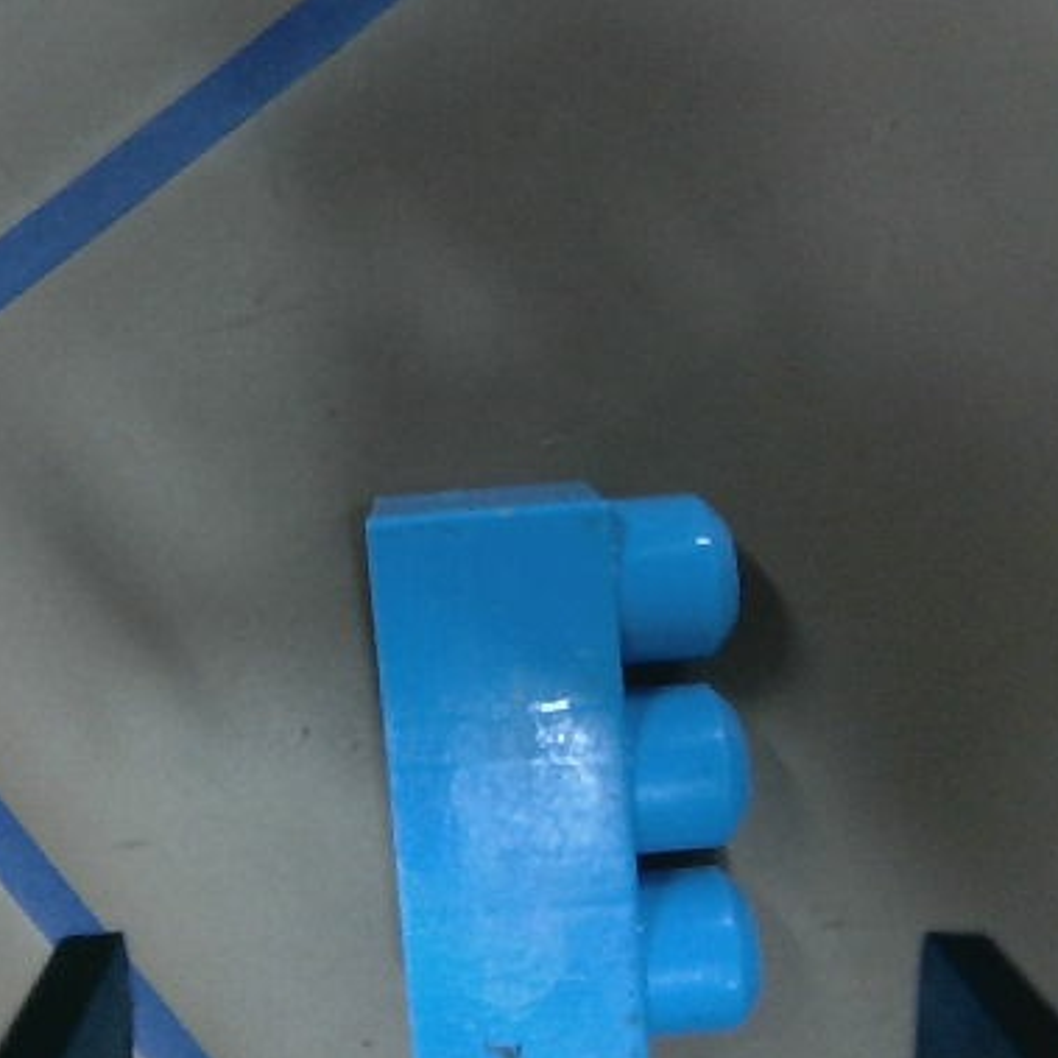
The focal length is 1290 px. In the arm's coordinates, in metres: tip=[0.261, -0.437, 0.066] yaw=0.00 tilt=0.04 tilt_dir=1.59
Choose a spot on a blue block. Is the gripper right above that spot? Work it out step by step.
Blue block: at (540, 774)
Spot straight below the gripper: (514, 845)
Gap right in the image ≈ 0.004 m
Gap up in the image ≈ 0.011 m
Image right, in the arm's axes = (cos(yaw), sin(yaw)) = (cos(0.00), sin(0.00)) = (1.000, 0.000)
Image up, in the arm's axes = (-sin(yaw), cos(yaw)) = (0.000, 1.000)
Move = gap right × image right + gap up × image up = 0.004 × (1.000, 0.000) + 0.011 × (0.000, 1.000) = (0.004, 0.011) m
New position = tip + move = (0.261, -0.437) + (0.004, 0.011) = (0.265, -0.426) m
Length of the move = √(0.004² + 0.011²) = 0.012 m
Lined up (within 0.02 m)? 0.012 < 0.02, so yes
